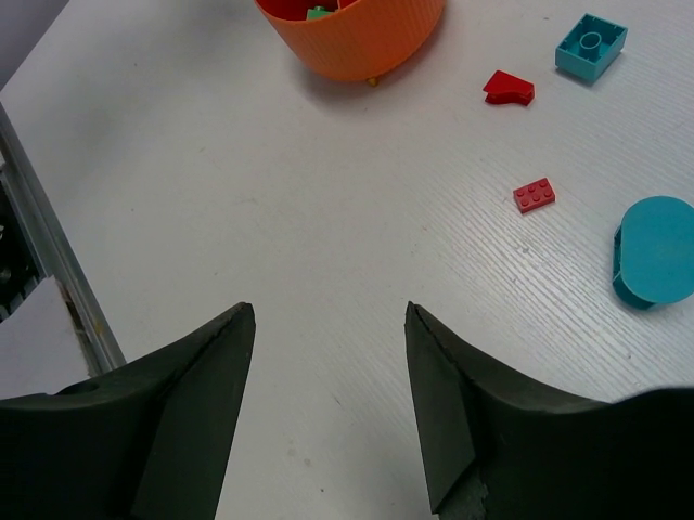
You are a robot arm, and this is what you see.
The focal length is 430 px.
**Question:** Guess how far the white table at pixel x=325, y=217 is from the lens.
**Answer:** about 14.7 inches

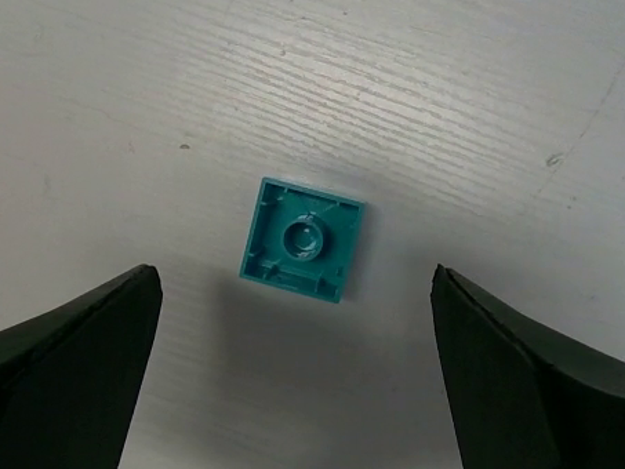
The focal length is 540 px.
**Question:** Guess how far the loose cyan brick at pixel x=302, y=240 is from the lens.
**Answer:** about 6.6 inches

